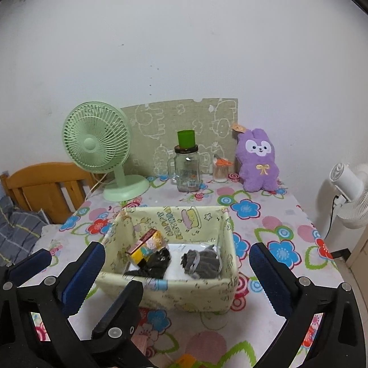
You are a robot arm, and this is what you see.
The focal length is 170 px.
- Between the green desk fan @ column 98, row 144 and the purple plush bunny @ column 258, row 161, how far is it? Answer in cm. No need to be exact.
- From the purple plush bunny @ column 258, row 161 to the green desk fan @ column 98, row 144 it is 46 cm.
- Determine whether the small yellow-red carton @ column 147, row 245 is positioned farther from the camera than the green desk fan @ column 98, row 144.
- no
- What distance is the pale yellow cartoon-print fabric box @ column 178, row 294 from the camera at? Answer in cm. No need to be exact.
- The estimated depth of the pale yellow cartoon-print fabric box @ column 178, row 294 from the camera is 18 cm.
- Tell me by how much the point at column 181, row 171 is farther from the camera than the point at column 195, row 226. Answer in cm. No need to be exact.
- How much farther the point at column 181, row 171 is than the point at column 195, row 226 from the camera: 21 cm.
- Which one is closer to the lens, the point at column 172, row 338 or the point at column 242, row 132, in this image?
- Weighing the point at column 172, row 338 against the point at column 242, row 132 for camera distance, the nearer is the point at column 172, row 338.
